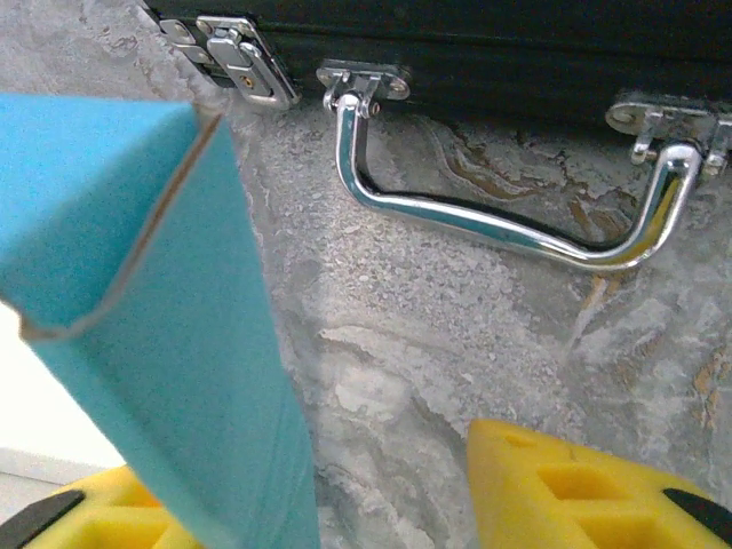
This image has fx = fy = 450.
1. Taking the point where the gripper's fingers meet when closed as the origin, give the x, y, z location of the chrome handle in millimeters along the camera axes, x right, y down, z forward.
(73, -62, 11)
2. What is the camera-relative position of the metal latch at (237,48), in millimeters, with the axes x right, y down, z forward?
(-46, -79, 155)
